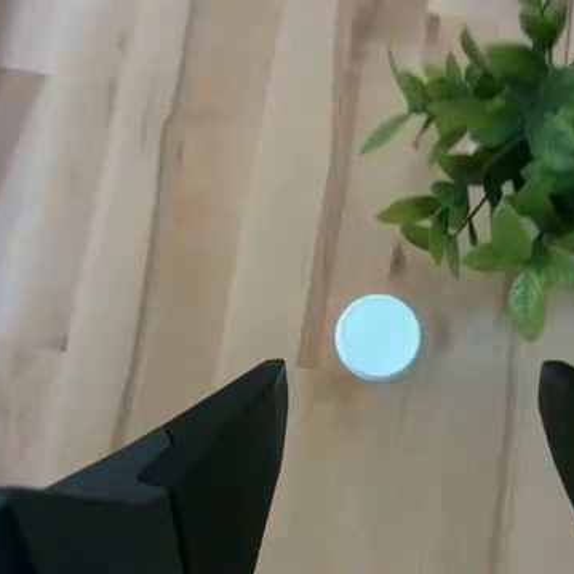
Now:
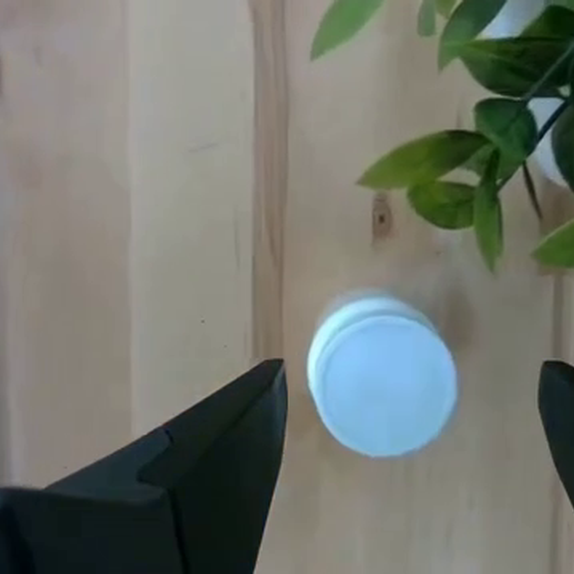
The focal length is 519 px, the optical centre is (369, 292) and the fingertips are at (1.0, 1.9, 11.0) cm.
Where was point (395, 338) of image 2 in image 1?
[386, 308]
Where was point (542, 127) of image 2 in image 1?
[475, 199]
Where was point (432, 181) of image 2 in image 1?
[412, 224]
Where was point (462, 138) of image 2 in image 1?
[429, 201]
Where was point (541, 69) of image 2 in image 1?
[476, 170]
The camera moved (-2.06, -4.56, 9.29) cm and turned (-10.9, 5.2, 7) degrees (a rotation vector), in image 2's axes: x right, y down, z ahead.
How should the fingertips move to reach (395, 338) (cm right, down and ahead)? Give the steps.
In image 1: (386, 308)
Lens distortion: small
With the camera's turn undone = (386, 308) rotated by (10.9, -5.2, -7) degrees = (334, 209)
Parallax in y = 209 - 338 = -129 px
Pixels from centre = 209 - 292 = -83 px
Depth = (focal length × move down - pixels from centre × move ahead) / parallax = (519 × (-4.56) - (-83) × 9.29) / (-129) = (-2366.64 - (-771.07)) / (-129) = -1595.57 / (-129) = 12.4 cm
Right of the camera = (x - centre x) × depth / focal length = (395 - 369) × 12.4 / 519 = 0.6 cm
Down from the camera = (y - centre y) × depth / focal length = (338 - 292) × 12.4 / 519 = 1.1 cm
Offset = (right, down, depth) - fingertips = (0.6, 1.1, 12.4) - (1.0, 1.9, 11.0) = (-0.4, -0.8, 1.4) cm
Would the fingertips close on that exact spot? no
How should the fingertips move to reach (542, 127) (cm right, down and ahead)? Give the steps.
In image 1: (475, 199)
Lens distortion: small
With the camera's turn undone = (475, 199) rotated by (10.9, -5.2, -7) degrees = (412, 84)
Parallax in x = 412 - 542 = -130 px
Pixels from centre = 412 - 369 = 43 px
Depth = (focal length × move right - pixels from centre × move ahead) / parallax = (519 × (-2.06) - 43 × 9.29) / (-130) = (-1069.14 - 399.47) / (-130) = -1468.61 / (-130) = 11.3 cm
Right of the camera = (x - centre x) × depth / focal length = (542 - 369) × 11.3 / 519 = 3.8 cm
Down from the camera = (y - centre y) × depth / focal length = (127 - 292) × 11.3 / 519 = -3.6 cm
Offset = (right, down, depth) - fingertips = (3.8, -3.6, 11.3) - (1.0, 1.9, 11.0) = (2.8, -5.5, 0.3) cm
Would the fingertips close on that exact spot? no
